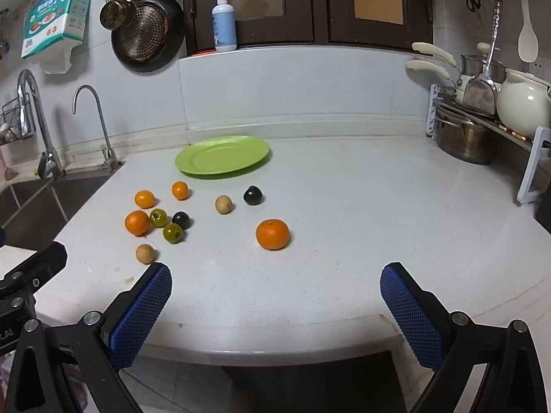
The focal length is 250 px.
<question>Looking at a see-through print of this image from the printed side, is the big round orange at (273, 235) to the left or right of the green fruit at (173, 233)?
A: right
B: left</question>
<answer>A: right</answer>
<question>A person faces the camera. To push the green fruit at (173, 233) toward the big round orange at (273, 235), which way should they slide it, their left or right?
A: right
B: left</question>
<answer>B: left</answer>
